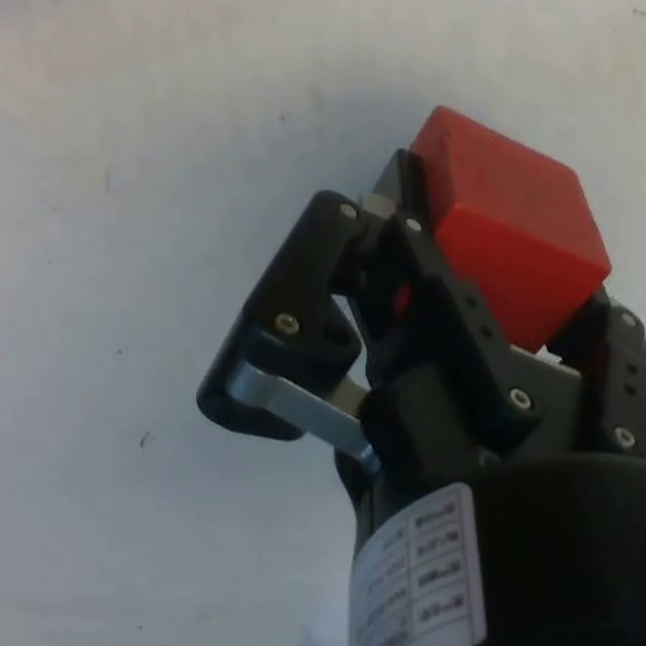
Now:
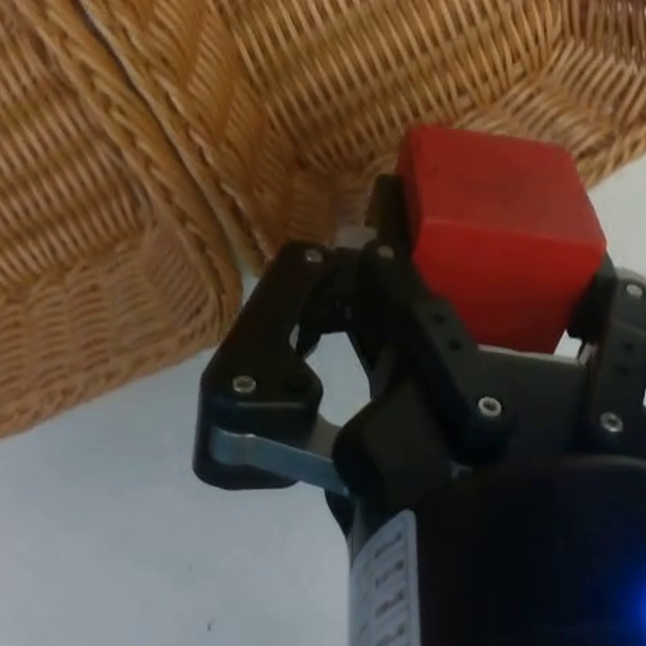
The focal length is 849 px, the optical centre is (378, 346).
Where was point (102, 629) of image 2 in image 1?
[8, 425]
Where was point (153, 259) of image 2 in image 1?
out of view
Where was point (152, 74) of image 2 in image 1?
out of view
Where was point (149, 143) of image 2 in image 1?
out of view
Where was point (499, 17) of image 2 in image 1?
out of view
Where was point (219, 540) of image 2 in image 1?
[158, 321]
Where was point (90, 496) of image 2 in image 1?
out of view
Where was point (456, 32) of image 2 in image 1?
out of view
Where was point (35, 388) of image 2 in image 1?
out of view
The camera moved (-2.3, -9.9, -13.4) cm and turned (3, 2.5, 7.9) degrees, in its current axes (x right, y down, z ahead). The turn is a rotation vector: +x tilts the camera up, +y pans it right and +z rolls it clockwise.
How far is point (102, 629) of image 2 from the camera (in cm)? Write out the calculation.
In image 1: (8, 425)
Lens distortion: small
Corrected for the turn = (8, 425) rotated by (-3, -2.5, -7.9) degrees = (-22, 526)
Shift in x = -22 − 102 = -124 px
Pixels from centre = -22 − 378 = -400 px
Depth = (focal length × move right − pixels from centre × move ahead) / shift = (849 × (-2.3) − (-400) × (-13.4)) / (-124) = (-1952.7 − 5360) / (-124) = -7312.7 / (-124) = 59.0 cm
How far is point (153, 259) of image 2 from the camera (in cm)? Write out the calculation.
In image 1: out of view, so can't triangulate
Depth by eye ≈ 38.5 cm
